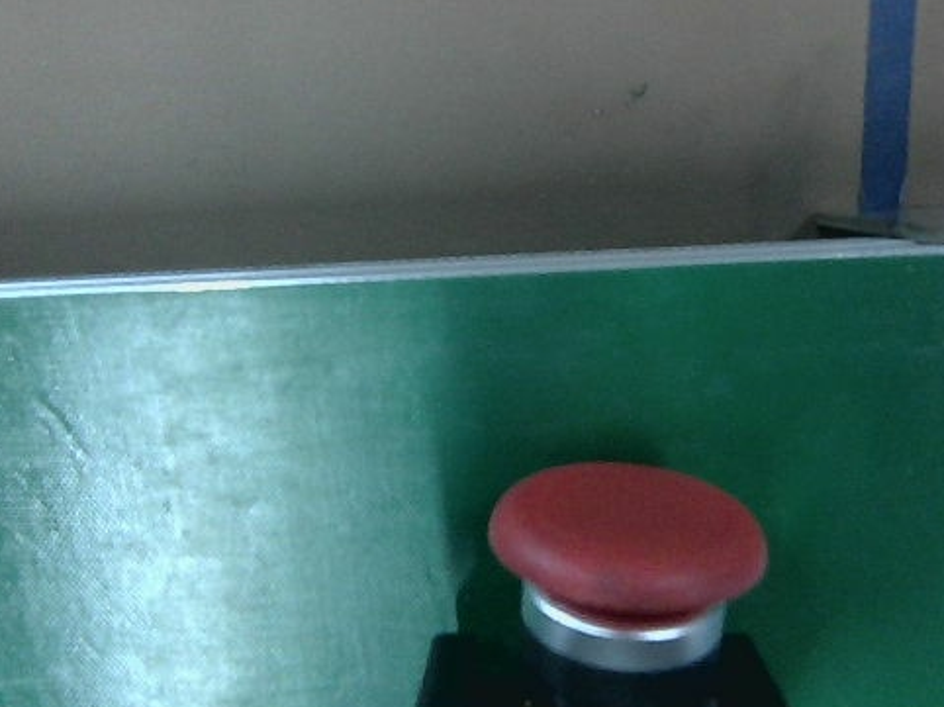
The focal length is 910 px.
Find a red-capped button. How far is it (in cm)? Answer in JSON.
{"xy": [629, 545], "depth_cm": 12.9}
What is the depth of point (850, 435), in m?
0.150
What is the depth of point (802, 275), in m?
0.144
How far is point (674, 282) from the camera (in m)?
0.145
